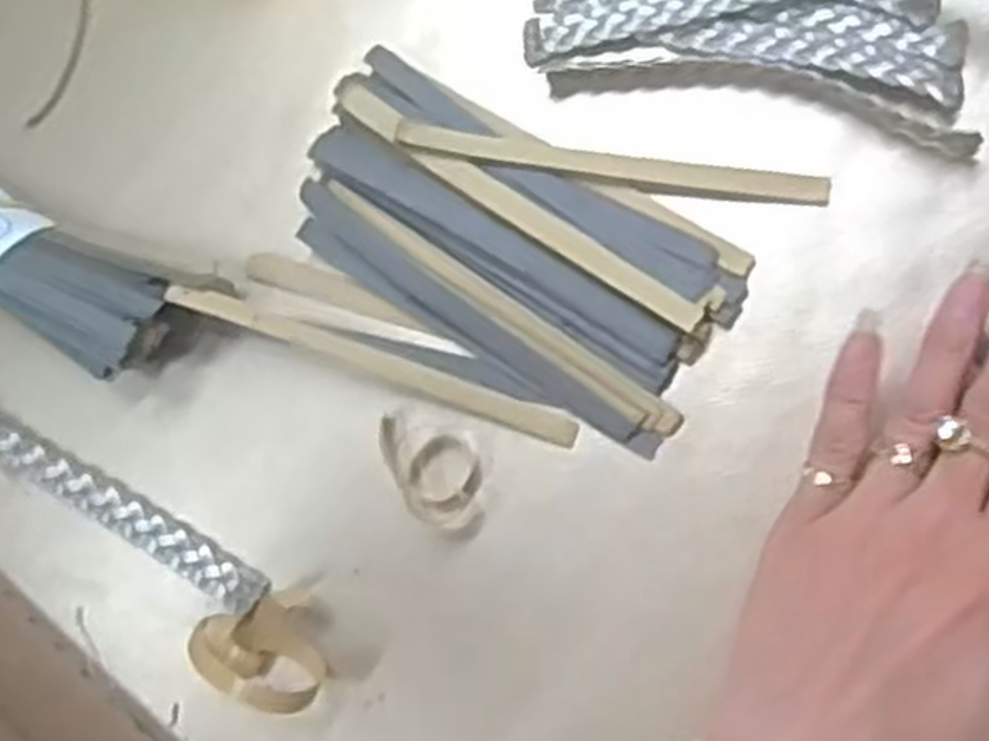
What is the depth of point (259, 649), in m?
0.34
